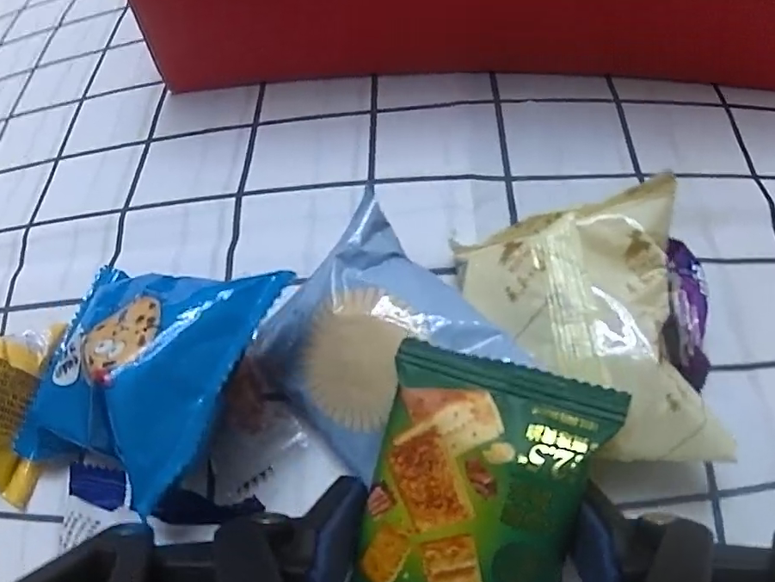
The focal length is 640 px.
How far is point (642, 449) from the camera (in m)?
0.14
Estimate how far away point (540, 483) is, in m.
0.12
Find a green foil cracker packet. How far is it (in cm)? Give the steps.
Location: (486, 455)
Opposite edges: (369, 499), (568, 542)
Size in pixels = sqrt((568 - 369)^2 + (542 - 499)^2) = 204 px
Physical size: about 4.1 cm
Distance = focal length * physical size / size in pixels = 640 * 4.1 / 204 = 12.9 cm
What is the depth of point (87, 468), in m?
0.17
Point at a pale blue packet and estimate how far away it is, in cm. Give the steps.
Location: (329, 347)
Opposite edges: (304, 418), (446, 283)
Size in pixels = sqrt((446 - 304)^2 + (418 - 283)^2) = 196 px
Physical size: about 5.2 cm
Distance = focal length * physical size / size in pixels = 640 * 5.2 / 196 = 17.0 cm
